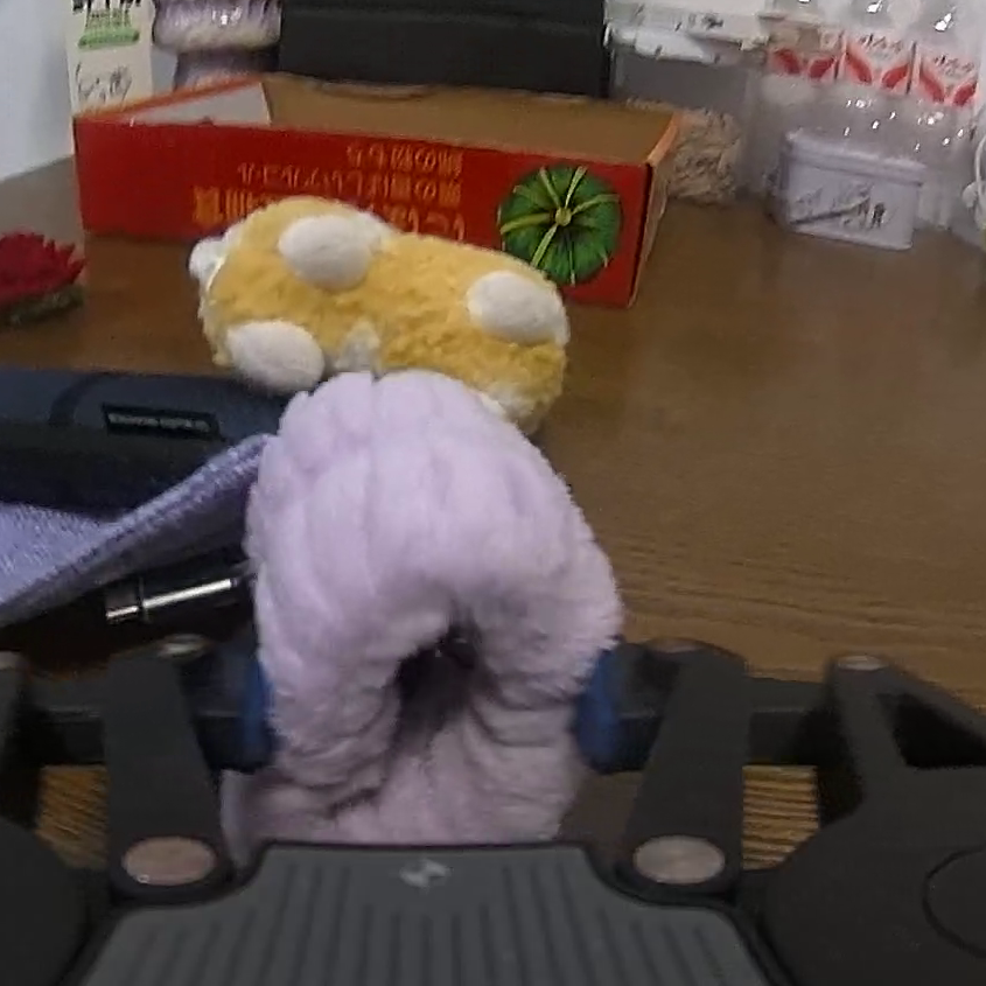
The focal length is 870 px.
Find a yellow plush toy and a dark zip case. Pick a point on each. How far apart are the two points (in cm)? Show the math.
Yellow plush toy: pixel (386, 308), depth ≈ 21.0 cm
Dark zip case: pixel (77, 436), depth ≈ 20.7 cm
Difference in the image plane ≈ 8.5 cm
Depth difference = 21.0 - 20.7 = 0.3 cm
Total distance = √(difference in the image plane² + depth difference²) = √(8.5² + 0.3²) = 8.5 cm
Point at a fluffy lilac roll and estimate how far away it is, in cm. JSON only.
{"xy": [427, 553], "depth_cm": 9.5}
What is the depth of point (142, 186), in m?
0.463
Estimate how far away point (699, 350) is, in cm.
36.8
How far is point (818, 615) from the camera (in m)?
0.212
